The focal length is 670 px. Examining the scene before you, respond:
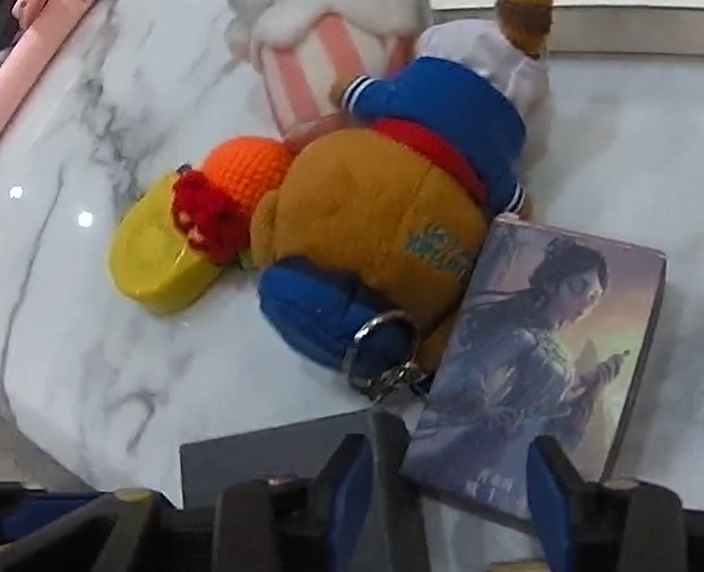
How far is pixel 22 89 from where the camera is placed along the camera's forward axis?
0.399 metres

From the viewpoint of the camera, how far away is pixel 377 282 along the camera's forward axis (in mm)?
190

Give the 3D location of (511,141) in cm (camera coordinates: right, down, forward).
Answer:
(4.9, -4.5, 20.3)

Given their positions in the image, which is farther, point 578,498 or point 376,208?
point 376,208

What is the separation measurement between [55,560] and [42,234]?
29.7 centimetres

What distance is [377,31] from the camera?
0.762ft

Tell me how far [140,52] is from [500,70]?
236mm

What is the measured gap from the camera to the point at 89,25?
400 millimetres

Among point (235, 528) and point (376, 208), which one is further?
point (376, 208)

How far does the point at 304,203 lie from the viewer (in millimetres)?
193

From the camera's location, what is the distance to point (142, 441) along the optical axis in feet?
0.845

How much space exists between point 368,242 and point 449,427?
0.184 ft

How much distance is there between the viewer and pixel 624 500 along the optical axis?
87mm

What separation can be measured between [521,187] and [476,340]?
0.194ft

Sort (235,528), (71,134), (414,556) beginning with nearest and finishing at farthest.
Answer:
(235,528) → (414,556) → (71,134)

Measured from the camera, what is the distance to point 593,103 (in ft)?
0.722

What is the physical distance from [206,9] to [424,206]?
223mm

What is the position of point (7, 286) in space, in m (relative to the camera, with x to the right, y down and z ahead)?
(-0.192, 0.000, 0.339)

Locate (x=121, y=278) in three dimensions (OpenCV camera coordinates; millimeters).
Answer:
(-95, -3, 266)

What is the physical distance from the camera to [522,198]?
213mm

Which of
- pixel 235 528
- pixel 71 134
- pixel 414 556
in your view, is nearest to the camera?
pixel 235 528

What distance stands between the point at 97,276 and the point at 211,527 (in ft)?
0.794

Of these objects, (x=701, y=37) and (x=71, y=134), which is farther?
(x=71, y=134)
